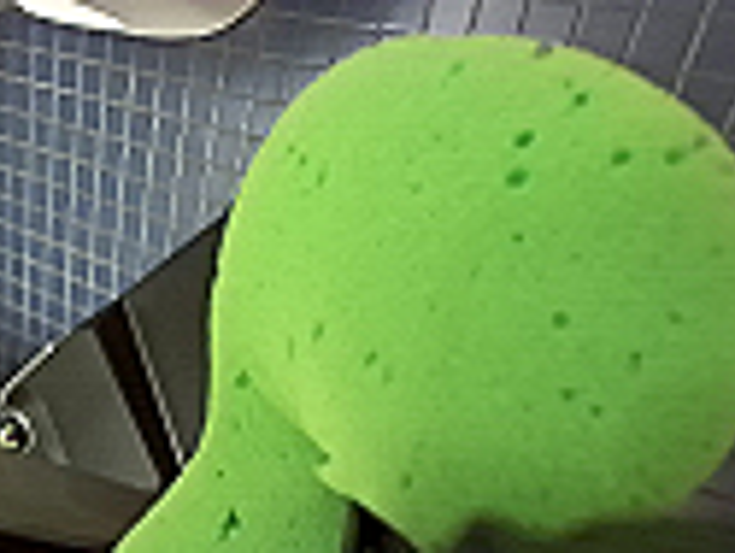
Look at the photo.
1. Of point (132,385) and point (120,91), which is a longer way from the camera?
Point (120,91).
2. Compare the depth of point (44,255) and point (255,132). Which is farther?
Point (44,255).
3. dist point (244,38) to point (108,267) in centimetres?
Approx. 44.0 centimeters.
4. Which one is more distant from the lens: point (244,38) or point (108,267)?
Point (108,267).
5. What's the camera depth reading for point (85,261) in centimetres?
Approx. 85.1 centimeters.
